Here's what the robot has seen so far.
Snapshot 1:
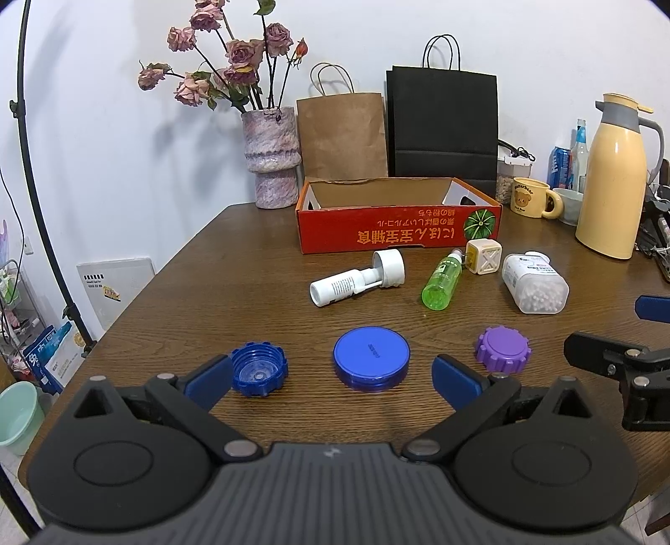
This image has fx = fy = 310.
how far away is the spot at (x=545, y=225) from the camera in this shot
57.4 cm
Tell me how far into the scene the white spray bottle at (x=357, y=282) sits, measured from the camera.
36.1 cm
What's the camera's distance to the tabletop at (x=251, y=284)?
41.7 cm
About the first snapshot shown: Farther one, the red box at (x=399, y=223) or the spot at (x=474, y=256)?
the red box at (x=399, y=223)
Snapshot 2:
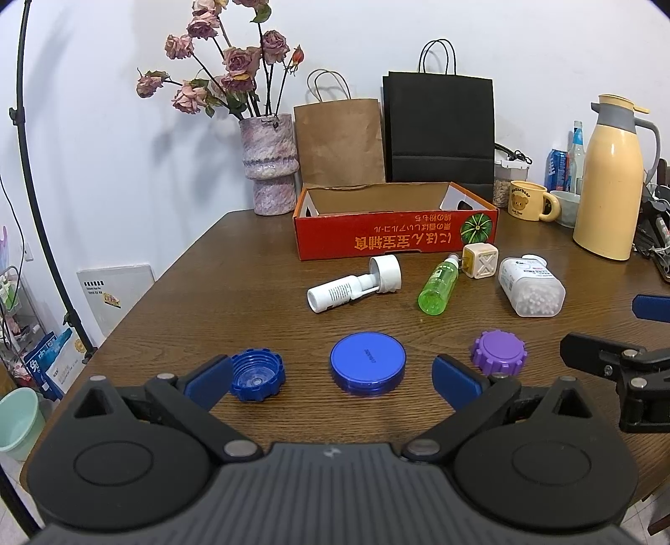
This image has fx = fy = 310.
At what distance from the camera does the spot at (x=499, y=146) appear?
64.1 cm
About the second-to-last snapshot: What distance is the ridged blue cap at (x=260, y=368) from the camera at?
25.5 cm
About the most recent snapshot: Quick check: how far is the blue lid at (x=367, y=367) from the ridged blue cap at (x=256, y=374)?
9.6 cm
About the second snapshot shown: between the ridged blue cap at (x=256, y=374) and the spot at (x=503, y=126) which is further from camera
the spot at (x=503, y=126)
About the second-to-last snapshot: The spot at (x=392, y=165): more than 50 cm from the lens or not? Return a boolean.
true
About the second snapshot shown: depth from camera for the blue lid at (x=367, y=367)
25.4 cm
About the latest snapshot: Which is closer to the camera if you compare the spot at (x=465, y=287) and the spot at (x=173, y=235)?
the spot at (x=465, y=287)
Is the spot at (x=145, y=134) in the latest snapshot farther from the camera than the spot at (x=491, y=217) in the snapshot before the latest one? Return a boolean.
true
